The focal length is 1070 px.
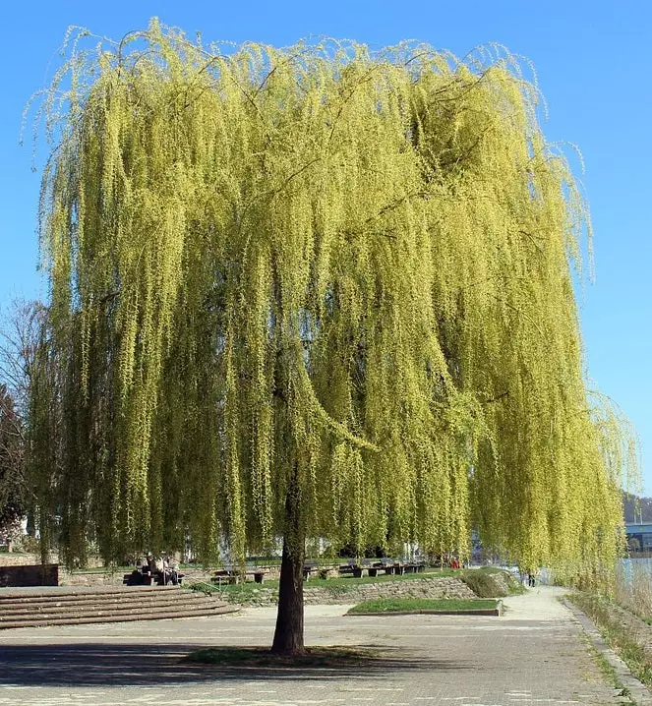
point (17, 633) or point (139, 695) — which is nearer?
point (139, 695)

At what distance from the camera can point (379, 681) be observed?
1293cm

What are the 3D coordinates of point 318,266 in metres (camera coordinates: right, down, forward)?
(-0.09, -0.93, 11.64)

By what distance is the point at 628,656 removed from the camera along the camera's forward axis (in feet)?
55.8

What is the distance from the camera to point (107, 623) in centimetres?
2672

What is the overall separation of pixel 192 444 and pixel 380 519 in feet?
7.26

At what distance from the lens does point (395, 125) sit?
42.0 feet

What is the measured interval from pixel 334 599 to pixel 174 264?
24959mm

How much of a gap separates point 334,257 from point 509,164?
11.5ft

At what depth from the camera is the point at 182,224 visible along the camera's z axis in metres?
11.5

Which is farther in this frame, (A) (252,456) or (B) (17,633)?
(B) (17,633)

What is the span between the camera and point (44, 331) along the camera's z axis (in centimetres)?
1278

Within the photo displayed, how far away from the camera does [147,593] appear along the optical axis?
2900cm

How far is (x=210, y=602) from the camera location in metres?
30.3

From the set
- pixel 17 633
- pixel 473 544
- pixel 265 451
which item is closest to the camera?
pixel 265 451

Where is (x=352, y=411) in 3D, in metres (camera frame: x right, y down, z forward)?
(0.29, 0.64, 11.68)

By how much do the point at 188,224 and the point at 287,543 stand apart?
3.70 metres

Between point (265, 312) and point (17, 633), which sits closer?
point (265, 312)

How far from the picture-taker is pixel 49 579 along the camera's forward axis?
33125mm

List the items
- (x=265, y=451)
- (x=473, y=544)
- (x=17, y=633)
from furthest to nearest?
1. (x=17, y=633)
2. (x=473, y=544)
3. (x=265, y=451)

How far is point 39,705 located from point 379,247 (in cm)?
592

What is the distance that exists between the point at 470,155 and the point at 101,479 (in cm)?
628

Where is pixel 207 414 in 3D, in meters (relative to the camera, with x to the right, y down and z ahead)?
(-1.27, 0.66, 11.59)
